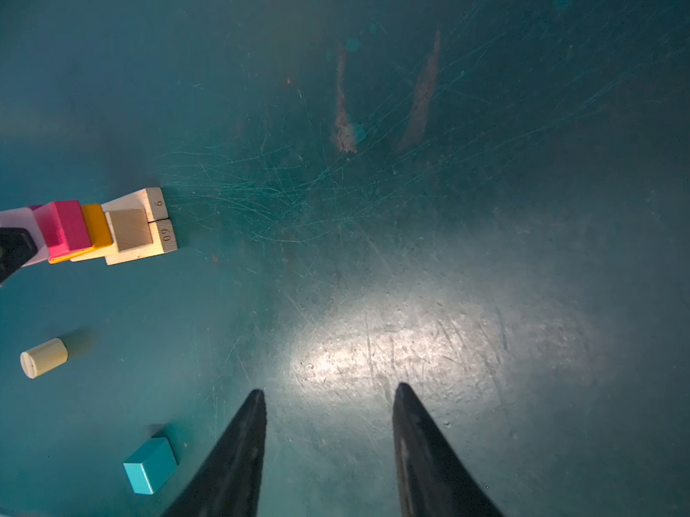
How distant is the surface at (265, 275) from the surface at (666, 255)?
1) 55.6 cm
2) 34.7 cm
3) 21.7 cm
3)
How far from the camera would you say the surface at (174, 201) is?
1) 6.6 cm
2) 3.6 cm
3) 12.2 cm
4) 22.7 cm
4)
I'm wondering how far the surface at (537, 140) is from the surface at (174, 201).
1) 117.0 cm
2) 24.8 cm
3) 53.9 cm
2)
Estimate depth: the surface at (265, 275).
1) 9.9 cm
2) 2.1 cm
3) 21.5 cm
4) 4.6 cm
3)
